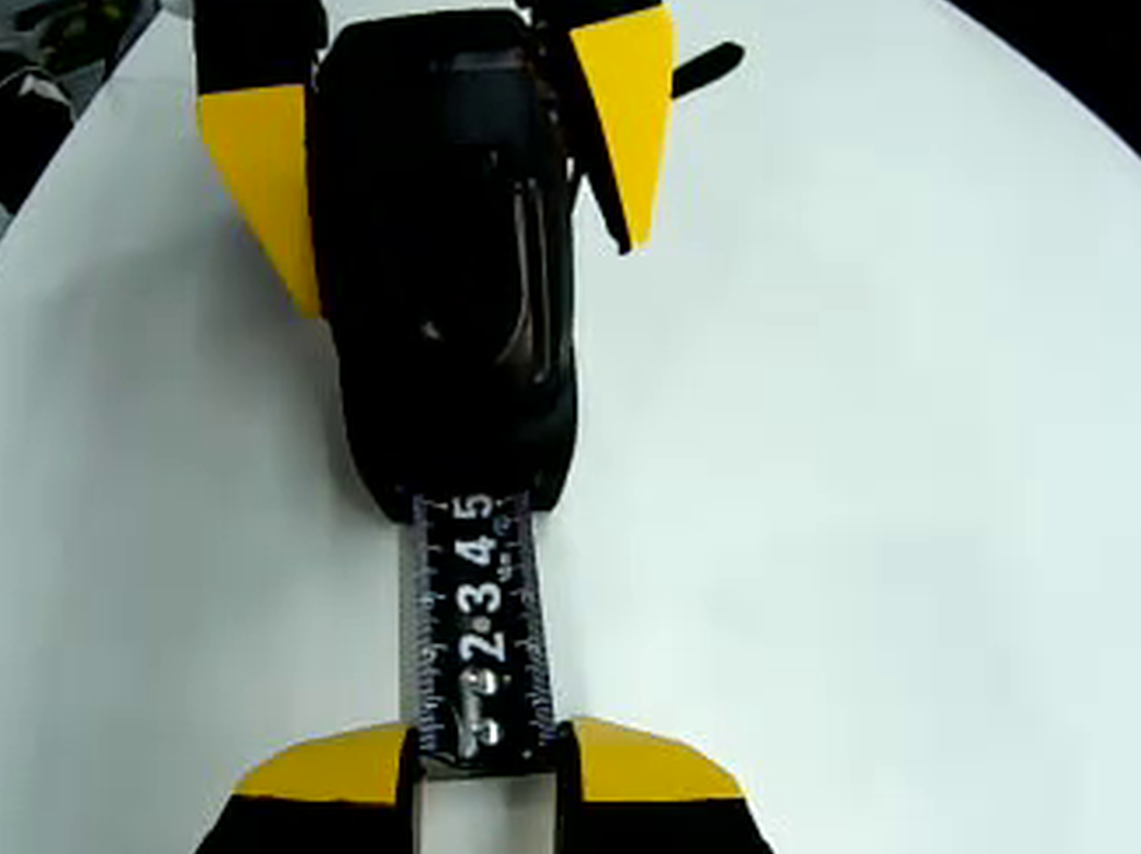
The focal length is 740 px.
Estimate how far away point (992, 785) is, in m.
0.105
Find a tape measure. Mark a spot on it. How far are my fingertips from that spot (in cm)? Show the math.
Where the fingertips would meet: at (515, 698), depth ≈ 12.5 cm
Tape measure: at (477, 624), depth ≈ 12.9 cm
Ahead = object depth - fingertip depth = 12.9 - 12.5 = 0.4 cm
Right of the fingertips ≈ -0.7 cm
Down from the fingertips ≈ -1.4 cm
Straight-line distance = √(ahead² + right² + down²) = √(0.4² + (-0.7)² + (-1.4)²) = 1.6 cm
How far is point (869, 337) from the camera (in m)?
0.183
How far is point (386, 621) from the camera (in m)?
0.143
